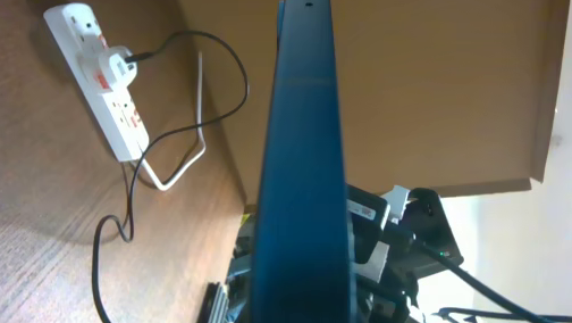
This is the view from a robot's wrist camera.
What depth does the camera see the surface at (x=95, y=135) at?
Options: 49 cm | 15 cm | 27 cm
49 cm
Can you tell if the surface at (x=62, y=13) is more than 100 cm away from the camera?
Options: Yes | No
No
the surface at (x=375, y=14) vs the surface at (x=520, y=150), which is further away
Options: the surface at (x=375, y=14) | the surface at (x=520, y=150)
the surface at (x=520, y=150)
how much farther is the surface at (x=257, y=64) compared to the surface at (x=145, y=118)
Options: 11 cm | 24 cm
24 cm
Where along the depth axis is the surface at (x=501, y=249), counting from the camera?
Options: 162 cm | 44 cm | 311 cm | 85 cm
311 cm
